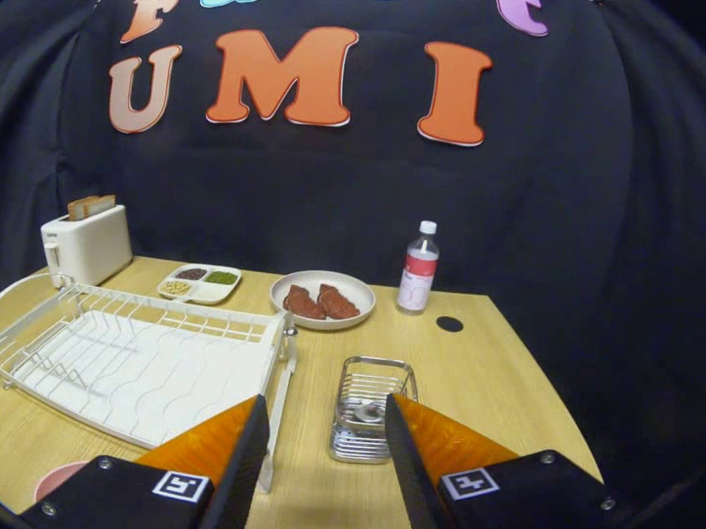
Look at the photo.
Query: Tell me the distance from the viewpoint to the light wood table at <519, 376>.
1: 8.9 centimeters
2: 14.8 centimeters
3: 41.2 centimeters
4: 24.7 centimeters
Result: 3
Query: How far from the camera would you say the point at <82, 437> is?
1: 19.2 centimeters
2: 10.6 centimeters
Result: 1
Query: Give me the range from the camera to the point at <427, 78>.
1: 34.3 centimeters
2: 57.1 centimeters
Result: 2
